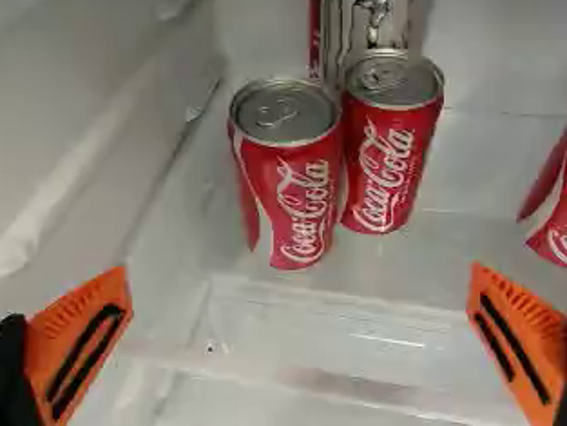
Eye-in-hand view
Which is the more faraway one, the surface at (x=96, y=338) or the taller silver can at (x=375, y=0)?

The taller silver can at (x=375, y=0)

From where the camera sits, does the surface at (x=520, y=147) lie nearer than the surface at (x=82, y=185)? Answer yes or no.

No

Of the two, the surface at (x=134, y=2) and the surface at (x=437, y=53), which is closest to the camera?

The surface at (x=134, y=2)

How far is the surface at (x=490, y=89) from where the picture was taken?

Roughly 0.366 m

